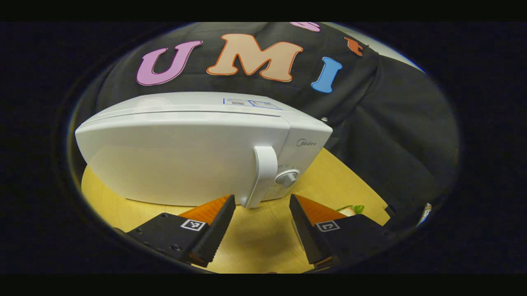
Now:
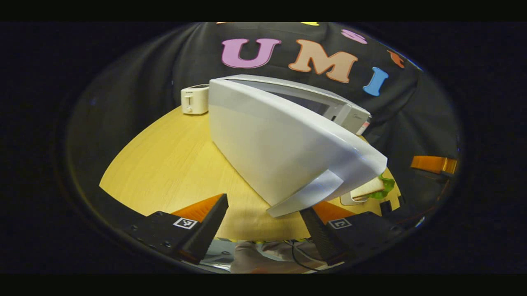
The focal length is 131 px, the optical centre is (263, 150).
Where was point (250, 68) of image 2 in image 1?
[163, 83]
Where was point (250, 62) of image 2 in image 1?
[163, 75]
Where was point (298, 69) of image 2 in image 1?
[219, 73]
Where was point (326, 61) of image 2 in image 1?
[259, 56]
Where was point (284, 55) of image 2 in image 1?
[205, 58]
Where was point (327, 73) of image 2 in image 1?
[260, 72]
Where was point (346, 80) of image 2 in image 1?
[288, 78]
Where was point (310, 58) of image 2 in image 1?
[236, 55]
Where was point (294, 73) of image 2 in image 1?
[218, 80]
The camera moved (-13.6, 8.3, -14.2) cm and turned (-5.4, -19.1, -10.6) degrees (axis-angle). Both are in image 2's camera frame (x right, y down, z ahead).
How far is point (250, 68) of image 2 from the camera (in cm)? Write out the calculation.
Same point in image 1: (163, 83)
Lens distortion: too large to triangulate
Depth by eye ≈ 55.3 cm
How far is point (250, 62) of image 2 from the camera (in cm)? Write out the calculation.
Same point in image 1: (163, 75)
Lens distortion: too large to triangulate
Depth by eye ≈ 52.6 cm
